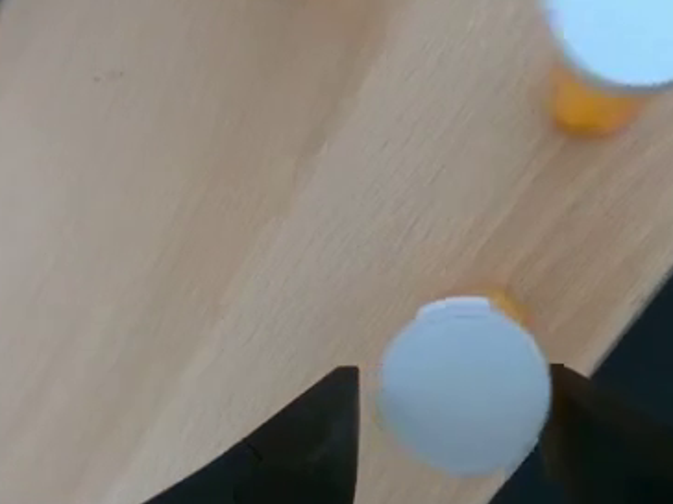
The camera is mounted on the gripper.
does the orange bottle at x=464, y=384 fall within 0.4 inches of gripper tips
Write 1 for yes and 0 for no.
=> 0
